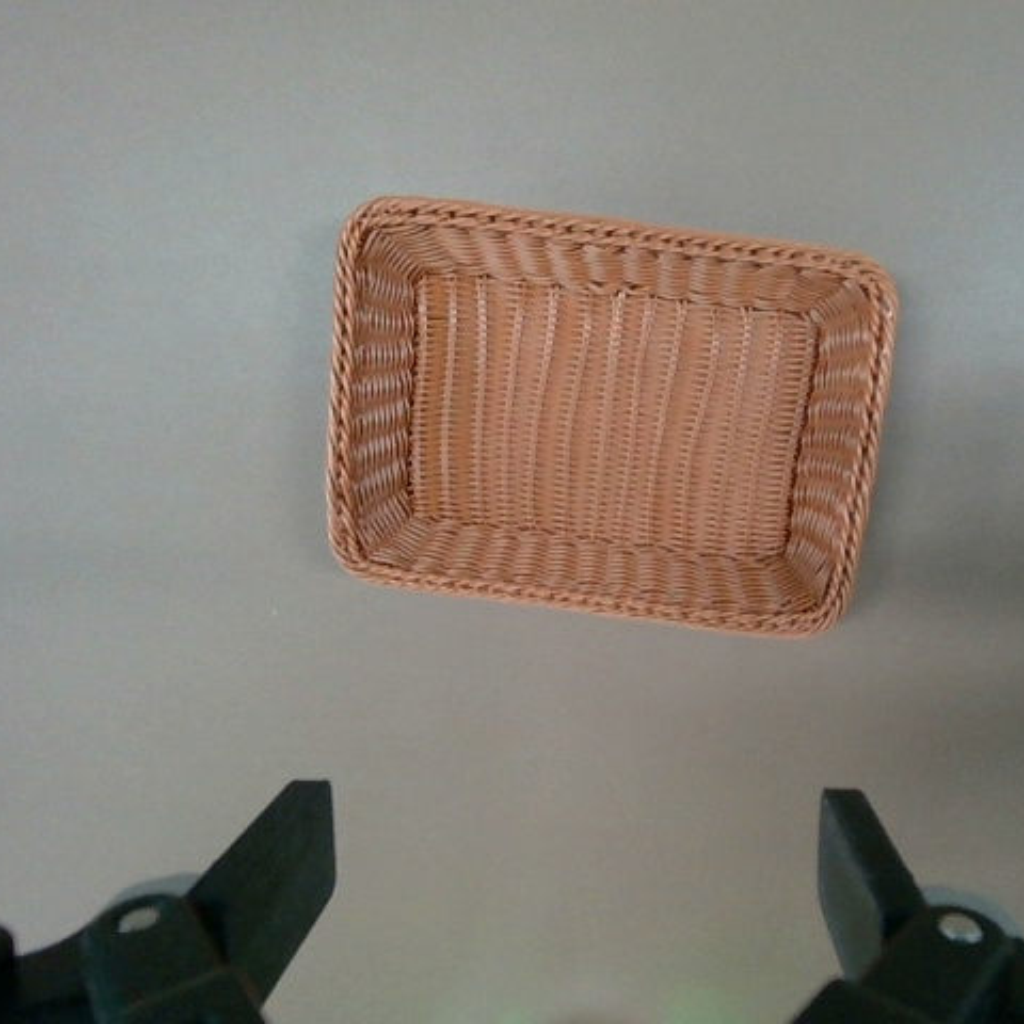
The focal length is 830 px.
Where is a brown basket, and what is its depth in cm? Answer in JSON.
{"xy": [615, 417], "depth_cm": 57.6}
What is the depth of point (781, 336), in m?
0.559
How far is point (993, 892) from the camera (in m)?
0.643
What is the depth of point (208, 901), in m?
0.115
